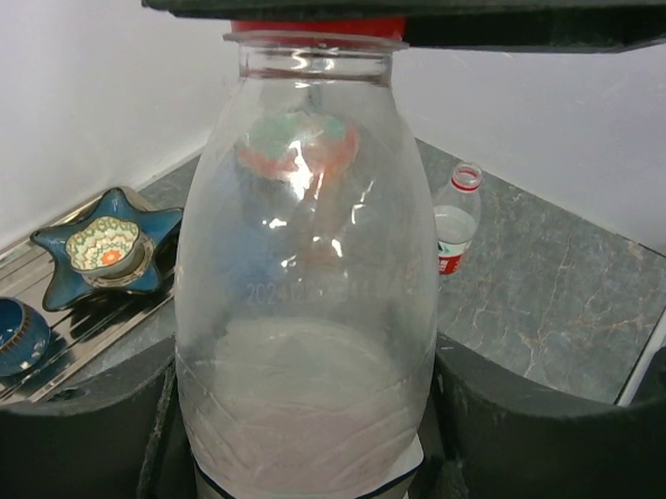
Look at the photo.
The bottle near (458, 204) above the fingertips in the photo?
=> yes
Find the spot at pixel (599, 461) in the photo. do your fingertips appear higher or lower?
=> higher
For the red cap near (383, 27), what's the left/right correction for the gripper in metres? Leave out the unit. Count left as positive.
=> -0.013
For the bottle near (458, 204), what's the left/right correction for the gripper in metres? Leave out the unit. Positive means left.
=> -0.162
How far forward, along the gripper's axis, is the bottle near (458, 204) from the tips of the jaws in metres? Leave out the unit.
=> 0.273
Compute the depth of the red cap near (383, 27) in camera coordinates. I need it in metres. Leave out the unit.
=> 0.071
